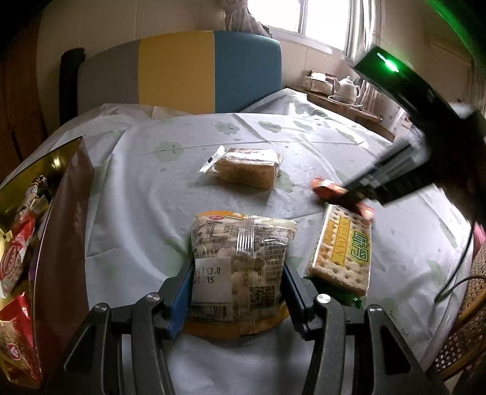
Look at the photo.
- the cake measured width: 6.3 centimetres
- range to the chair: 65.2 centimetres
